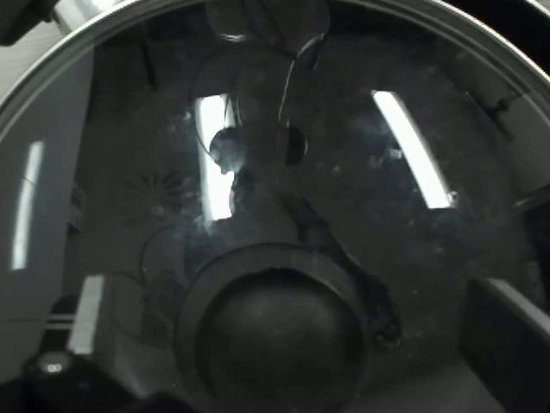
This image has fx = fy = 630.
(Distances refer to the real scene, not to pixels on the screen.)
the spot at (496,15) to the spot at (282,276) dist: 0.114 m.
the spot at (241,27) to the spot at (279,367) dist: 0.118 m.
the spot at (214,27) to the spot at (465,102) dist: 0.089 m.
the spot at (214,27) depth from viewpoint: 0.226 m.
the spot at (282,276)/the spot at (241,27) closer to camera: The spot at (282,276).
